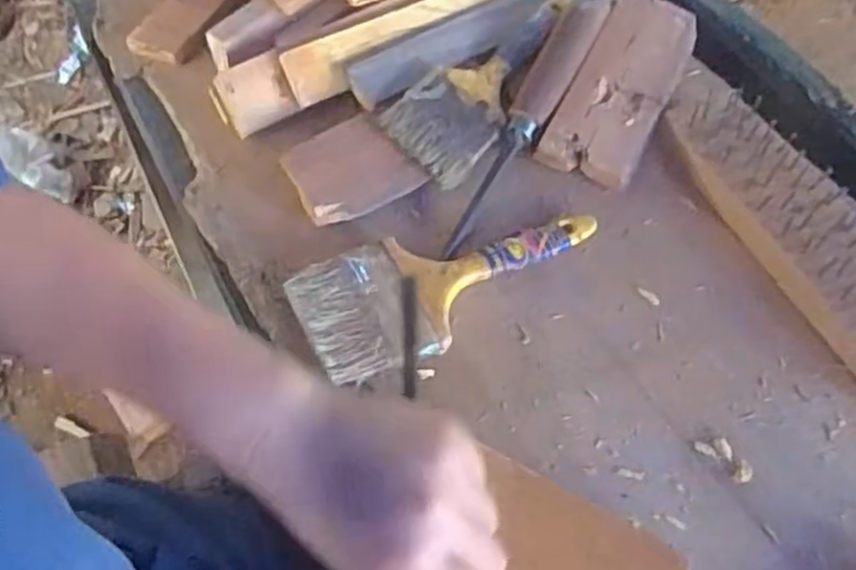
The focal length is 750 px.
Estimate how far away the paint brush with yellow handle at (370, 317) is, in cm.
50.0
